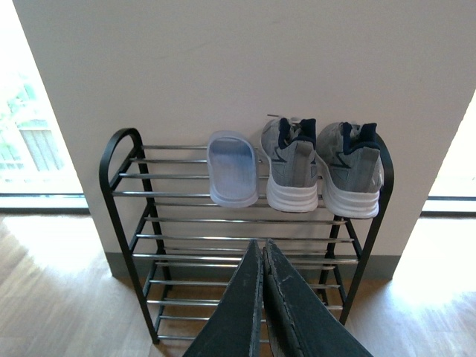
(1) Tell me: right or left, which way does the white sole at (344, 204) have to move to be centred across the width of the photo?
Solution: left
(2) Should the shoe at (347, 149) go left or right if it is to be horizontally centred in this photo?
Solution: left
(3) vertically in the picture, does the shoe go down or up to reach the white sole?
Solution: down
